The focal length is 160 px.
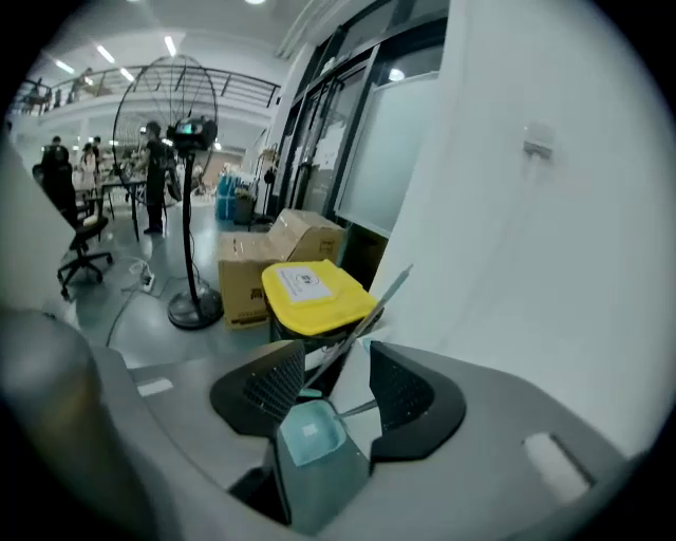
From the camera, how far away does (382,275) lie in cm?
61.8

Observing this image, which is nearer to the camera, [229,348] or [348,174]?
[229,348]

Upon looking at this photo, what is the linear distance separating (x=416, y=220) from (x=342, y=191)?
104.0cm

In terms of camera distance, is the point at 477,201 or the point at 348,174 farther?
the point at 348,174

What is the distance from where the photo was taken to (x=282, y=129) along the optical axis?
9.048 ft

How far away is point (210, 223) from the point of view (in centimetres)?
260.8

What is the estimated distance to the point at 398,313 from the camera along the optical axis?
573 millimetres

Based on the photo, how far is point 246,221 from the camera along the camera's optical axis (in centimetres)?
290.8

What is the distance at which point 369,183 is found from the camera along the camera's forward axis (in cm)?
112.4

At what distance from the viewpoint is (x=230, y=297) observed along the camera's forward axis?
783 mm

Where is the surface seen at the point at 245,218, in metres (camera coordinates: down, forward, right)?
(-1.015, 2.870, -1.897)

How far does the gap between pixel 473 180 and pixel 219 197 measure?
4.093m

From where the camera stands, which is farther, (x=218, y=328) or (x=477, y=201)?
(x=218, y=328)

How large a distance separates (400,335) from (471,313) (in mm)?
273

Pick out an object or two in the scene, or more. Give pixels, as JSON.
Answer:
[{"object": "pan", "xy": [308, 433]}]

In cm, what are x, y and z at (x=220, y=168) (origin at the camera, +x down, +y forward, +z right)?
(-317.6, 387.1, -379.1)

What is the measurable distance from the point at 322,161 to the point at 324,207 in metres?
0.662

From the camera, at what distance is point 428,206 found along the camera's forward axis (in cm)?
46.2
